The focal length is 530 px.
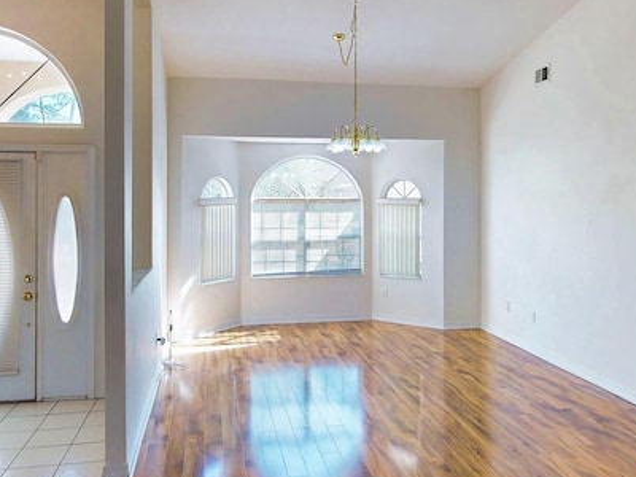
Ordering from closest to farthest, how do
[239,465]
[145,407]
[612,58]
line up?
[239,465]
[145,407]
[612,58]

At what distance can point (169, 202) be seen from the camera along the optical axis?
6.28 m

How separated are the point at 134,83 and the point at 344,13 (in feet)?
6.91

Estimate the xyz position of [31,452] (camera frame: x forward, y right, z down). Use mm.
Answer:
(3312, -1844, 1373)

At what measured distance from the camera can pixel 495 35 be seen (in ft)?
18.7

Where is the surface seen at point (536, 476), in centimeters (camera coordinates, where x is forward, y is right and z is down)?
(305, 126, 137)

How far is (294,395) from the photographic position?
4.43m

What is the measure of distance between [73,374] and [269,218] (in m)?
3.76

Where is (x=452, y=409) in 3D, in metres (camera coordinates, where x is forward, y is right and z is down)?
(4.11, 1.04, 1.33)

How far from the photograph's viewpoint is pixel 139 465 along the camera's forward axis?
3.13 metres

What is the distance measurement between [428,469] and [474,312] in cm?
428

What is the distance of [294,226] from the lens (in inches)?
302

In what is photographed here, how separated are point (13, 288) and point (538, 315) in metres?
5.14

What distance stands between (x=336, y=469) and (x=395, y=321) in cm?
453

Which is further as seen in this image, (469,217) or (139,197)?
(469,217)

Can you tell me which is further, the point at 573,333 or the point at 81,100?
the point at 573,333

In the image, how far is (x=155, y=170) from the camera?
177 inches

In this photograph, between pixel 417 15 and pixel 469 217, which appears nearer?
pixel 417 15

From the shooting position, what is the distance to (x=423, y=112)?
689 centimetres

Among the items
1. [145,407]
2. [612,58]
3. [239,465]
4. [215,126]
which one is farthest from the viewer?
[215,126]

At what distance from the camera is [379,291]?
25.5 feet

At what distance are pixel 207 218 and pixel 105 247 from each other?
390 cm

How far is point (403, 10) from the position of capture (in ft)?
16.7
